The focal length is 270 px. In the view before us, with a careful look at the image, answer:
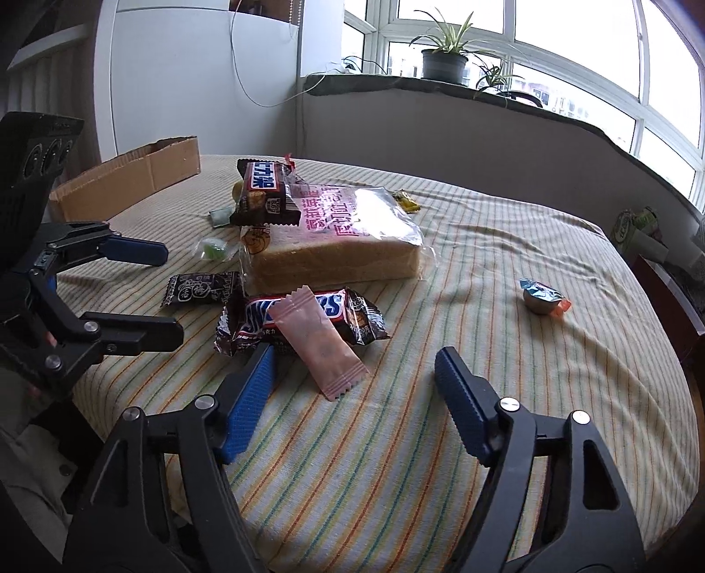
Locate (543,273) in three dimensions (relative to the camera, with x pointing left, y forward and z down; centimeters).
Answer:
(-16.3, 19.2, -0.4)

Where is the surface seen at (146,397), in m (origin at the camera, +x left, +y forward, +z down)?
(0.098, 0.091, 0.056)

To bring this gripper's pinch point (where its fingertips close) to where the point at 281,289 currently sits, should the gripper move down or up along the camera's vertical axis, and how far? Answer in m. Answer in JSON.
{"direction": "up", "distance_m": 0.030}

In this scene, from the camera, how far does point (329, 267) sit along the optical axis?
0.153 metres

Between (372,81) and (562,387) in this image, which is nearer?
(562,387)

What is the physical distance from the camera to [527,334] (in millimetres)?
136

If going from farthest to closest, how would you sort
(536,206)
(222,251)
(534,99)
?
(534,99) > (536,206) > (222,251)

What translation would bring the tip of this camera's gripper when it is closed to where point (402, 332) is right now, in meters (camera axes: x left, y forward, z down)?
(-0.024, 0.007, -0.009)

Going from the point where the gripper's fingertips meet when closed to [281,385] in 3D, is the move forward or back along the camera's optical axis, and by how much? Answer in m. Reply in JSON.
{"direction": "back", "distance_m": 0.020}

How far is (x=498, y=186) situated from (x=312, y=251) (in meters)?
0.706

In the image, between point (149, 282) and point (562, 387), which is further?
point (149, 282)

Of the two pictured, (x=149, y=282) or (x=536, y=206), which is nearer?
(x=149, y=282)

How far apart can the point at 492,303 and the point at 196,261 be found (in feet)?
0.685

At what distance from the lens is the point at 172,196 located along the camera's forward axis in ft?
0.952

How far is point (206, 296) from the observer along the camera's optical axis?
0.469 feet

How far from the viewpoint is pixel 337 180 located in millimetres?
327

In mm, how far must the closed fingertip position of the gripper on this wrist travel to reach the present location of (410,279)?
68

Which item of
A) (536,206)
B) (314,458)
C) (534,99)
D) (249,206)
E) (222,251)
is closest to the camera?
(314,458)

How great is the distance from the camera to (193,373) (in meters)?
0.107

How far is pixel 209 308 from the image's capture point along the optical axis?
0.465ft

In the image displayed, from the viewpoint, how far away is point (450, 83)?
0.560m

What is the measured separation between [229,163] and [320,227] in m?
0.366

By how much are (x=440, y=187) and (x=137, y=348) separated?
0.358m

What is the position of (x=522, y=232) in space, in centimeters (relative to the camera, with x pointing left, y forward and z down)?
(-18.2, 24.9, -4.9)

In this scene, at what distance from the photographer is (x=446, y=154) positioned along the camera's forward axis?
66.9 centimetres

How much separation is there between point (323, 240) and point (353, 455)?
0.107m

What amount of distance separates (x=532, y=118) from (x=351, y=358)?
76.9 cm
